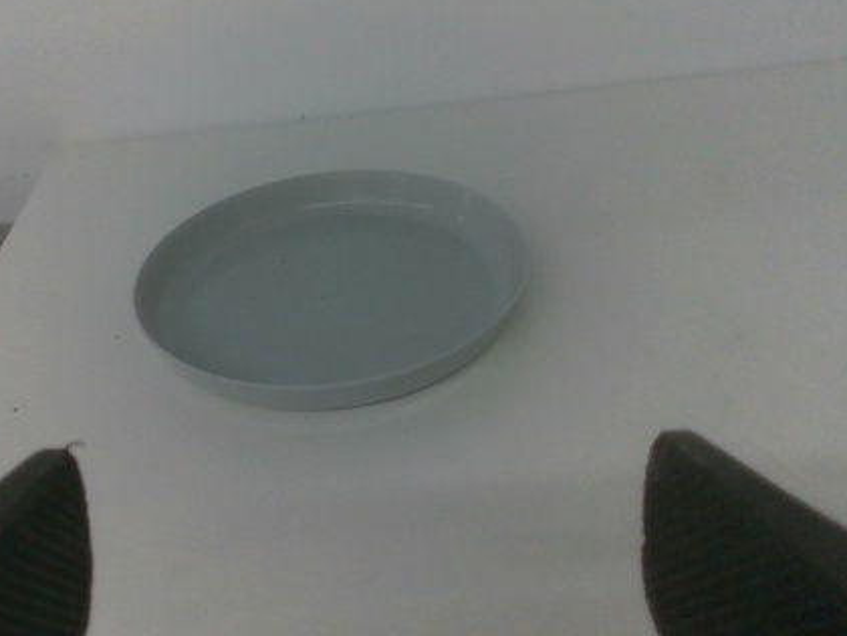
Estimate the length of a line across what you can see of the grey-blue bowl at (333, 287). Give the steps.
Actual span ≈ 18.0 cm
Edges: (142, 325), (529, 255)
Span in the image = √((529 - 142)² + (325 - 255)²) = 393 px
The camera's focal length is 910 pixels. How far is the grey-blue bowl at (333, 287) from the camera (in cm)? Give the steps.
Distance from the camera = focal length · actual span / span in the image = 910 · 18.0 / 393 = 41.7 cm
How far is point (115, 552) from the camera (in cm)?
31.9
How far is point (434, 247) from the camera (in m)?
0.457
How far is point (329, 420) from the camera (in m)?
0.362
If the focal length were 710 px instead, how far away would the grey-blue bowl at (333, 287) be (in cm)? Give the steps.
Distance from the camera = focal length · actual span / span in the image = 710 · 18.0 / 393 = 32.5 cm
